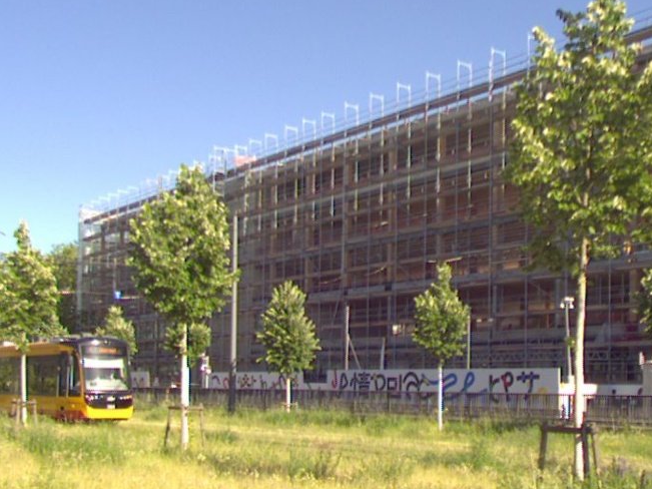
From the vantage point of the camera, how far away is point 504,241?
61.8 metres

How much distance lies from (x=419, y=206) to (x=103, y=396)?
113 feet

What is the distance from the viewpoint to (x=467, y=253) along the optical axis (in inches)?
2520

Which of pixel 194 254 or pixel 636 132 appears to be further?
pixel 194 254

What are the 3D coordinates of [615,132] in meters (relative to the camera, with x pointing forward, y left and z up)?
(11.91, -3.43, 1.27)

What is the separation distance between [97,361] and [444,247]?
3402cm

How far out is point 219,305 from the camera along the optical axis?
19.9 m

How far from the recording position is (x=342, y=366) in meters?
72.6

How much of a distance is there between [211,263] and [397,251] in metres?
54.1

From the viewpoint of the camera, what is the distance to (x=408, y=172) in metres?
71.9

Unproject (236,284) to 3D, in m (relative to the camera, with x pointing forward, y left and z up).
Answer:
(20.08, 1.77, -0.80)

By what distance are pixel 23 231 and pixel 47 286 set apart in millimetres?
1797

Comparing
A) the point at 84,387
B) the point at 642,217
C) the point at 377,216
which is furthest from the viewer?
the point at 377,216

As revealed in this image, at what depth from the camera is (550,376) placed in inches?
1934

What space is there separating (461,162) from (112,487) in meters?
54.0

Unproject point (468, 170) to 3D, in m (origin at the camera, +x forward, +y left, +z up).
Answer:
(66.27, -9.36, 4.59)

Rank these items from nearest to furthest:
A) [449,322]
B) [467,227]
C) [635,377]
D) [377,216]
[449,322] < [635,377] < [467,227] < [377,216]

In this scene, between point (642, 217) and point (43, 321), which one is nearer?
point (642, 217)

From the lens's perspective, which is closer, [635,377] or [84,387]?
[84,387]

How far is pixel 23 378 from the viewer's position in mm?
27668

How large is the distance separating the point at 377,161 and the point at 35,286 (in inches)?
1859

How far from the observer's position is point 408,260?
2729 inches

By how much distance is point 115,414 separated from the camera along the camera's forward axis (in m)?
38.3
